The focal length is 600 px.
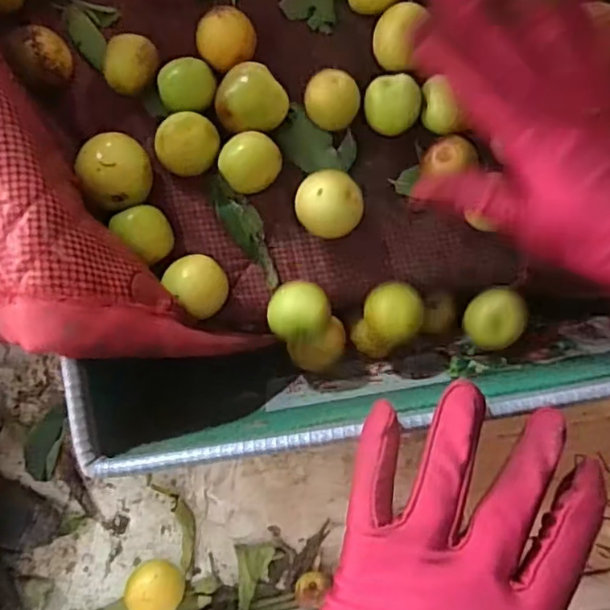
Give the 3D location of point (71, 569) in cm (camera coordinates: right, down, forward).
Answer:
(-13.9, 15.8, 35.7)

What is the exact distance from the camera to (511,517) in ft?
0.803

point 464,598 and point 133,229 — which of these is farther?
point 133,229

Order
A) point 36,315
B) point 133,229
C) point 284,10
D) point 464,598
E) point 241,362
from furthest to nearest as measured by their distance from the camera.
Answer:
point 241,362, point 284,10, point 133,229, point 36,315, point 464,598

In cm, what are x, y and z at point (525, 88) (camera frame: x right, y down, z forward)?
(10.8, -10.6, 29.4)

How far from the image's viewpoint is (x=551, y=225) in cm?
27.9

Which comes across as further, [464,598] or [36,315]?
[36,315]

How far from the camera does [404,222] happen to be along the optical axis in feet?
1.175

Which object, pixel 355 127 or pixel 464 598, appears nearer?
pixel 464 598

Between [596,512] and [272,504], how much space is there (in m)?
0.181

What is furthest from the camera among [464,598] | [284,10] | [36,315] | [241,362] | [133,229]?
[241,362]

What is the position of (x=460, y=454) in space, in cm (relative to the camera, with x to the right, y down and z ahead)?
(6.5, 6.2, 24.9)

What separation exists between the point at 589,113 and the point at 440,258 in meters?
0.113

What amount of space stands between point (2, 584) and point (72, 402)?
159 mm

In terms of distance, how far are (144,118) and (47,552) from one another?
0.267m

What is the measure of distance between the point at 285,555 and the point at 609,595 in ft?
0.574

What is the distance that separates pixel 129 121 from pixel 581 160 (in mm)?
253

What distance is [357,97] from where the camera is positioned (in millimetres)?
342

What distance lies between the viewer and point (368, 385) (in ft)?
1.188

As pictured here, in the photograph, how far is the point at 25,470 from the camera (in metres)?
0.357

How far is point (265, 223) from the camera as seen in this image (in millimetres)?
356

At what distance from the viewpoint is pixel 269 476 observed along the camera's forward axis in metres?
0.360

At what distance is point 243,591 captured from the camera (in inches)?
13.61
